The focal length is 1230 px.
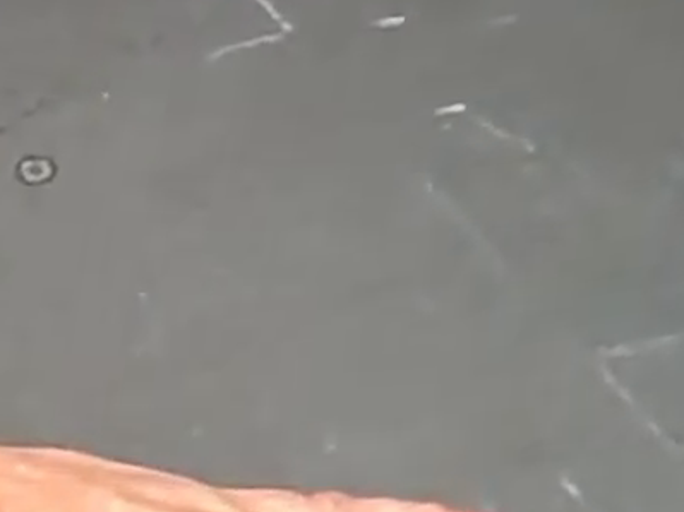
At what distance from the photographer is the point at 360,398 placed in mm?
315

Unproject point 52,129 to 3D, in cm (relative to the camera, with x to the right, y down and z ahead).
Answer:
(-8.8, -3.9, 36.8)

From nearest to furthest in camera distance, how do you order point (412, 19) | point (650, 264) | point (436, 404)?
point (436, 404) < point (650, 264) < point (412, 19)

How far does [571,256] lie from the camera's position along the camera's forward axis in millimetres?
362

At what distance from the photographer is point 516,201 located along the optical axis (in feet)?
1.235

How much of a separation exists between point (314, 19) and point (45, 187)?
0.124 meters

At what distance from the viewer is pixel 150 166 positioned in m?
0.362

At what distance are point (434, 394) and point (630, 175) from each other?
111mm

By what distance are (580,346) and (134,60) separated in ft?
0.552

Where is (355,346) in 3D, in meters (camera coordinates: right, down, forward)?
(0.003, 0.024, 0.325)

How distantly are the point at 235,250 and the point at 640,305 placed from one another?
112mm

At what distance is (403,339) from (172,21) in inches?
6.01

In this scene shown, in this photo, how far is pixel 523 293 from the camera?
1.149ft

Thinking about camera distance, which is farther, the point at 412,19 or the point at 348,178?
the point at 412,19

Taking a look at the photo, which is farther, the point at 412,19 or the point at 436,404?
the point at 412,19

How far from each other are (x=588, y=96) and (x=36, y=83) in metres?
0.177

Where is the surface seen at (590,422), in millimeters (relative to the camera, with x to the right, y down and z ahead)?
(62, 42, 319)

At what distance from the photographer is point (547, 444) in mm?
311

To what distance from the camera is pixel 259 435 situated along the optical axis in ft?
0.984

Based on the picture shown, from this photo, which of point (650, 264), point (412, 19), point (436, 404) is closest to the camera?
point (436, 404)

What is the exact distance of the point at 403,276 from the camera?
0.348 m

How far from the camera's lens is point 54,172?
1.177ft
